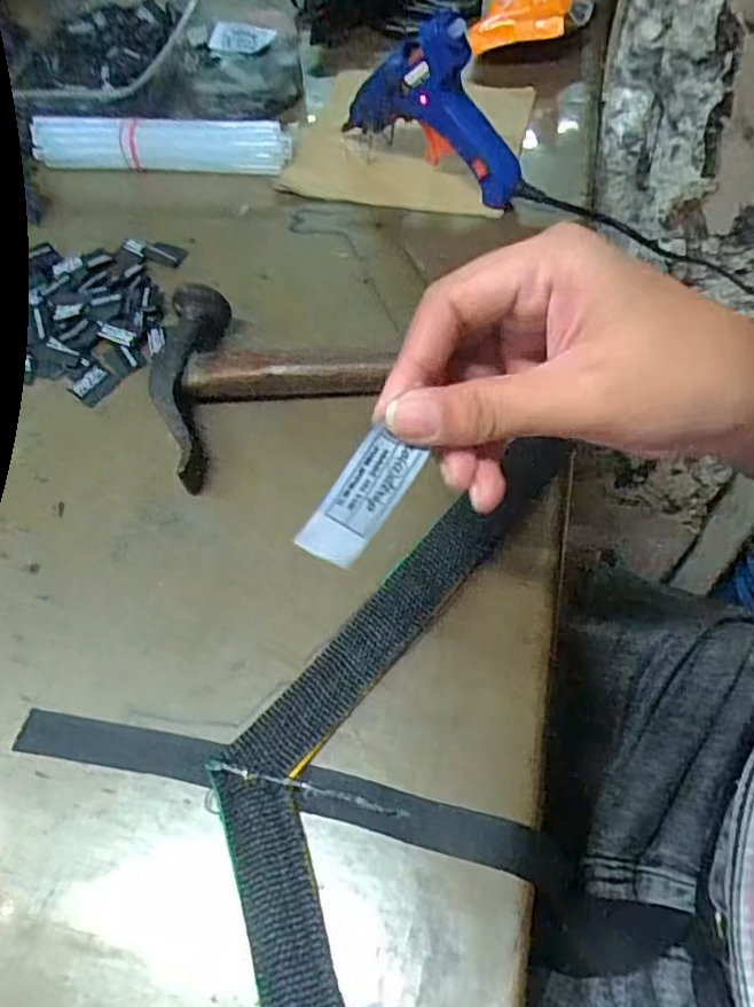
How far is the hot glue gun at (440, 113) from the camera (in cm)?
41.1
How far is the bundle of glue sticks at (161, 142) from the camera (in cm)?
47.2
